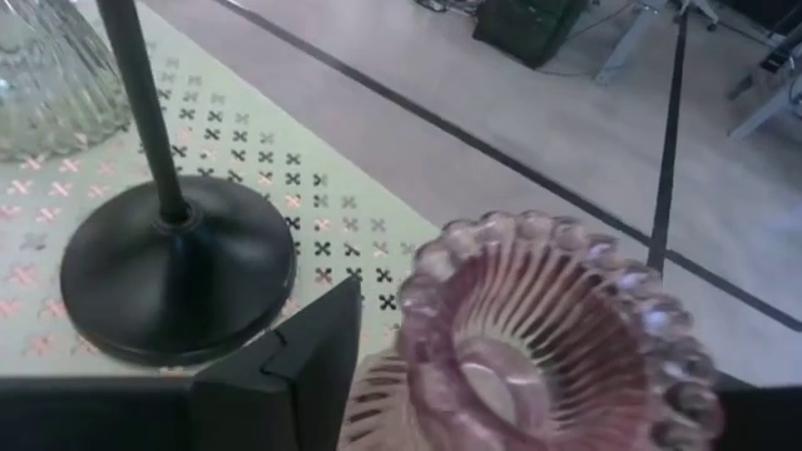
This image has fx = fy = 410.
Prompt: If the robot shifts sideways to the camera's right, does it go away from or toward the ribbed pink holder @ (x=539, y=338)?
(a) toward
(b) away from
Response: (a)

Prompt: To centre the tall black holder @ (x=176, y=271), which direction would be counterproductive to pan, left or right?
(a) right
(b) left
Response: (a)

